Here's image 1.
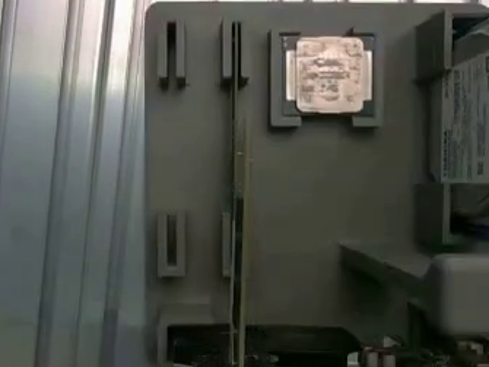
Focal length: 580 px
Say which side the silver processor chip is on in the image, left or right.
right
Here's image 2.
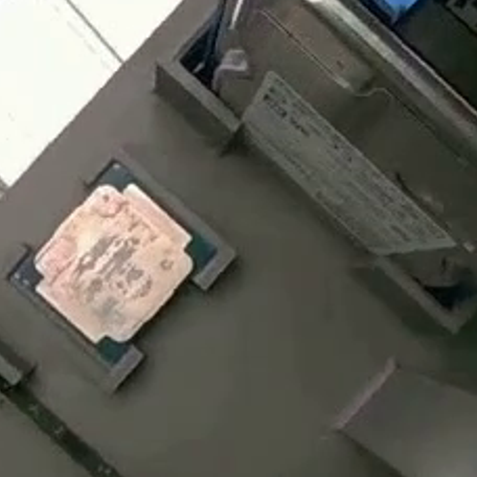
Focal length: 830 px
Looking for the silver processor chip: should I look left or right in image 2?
left
